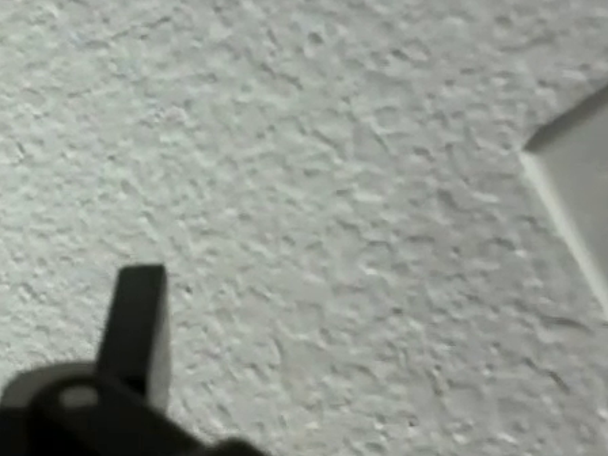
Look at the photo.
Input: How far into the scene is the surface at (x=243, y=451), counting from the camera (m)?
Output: 0.099
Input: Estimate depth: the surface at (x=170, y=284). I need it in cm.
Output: 24.6
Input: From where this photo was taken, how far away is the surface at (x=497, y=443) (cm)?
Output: 19.6
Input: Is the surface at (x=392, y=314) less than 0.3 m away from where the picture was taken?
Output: Yes.
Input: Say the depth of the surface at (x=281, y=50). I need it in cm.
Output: 22.7
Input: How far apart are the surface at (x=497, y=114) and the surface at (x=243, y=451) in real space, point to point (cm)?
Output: 11.6
